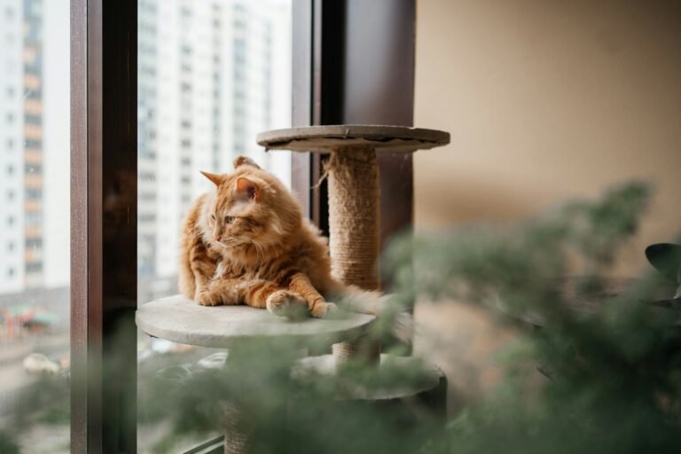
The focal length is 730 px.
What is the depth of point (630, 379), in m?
0.459
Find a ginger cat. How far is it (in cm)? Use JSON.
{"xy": [255, 248], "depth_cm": 111.5}
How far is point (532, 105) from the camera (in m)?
1.345
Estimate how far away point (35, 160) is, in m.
1.036
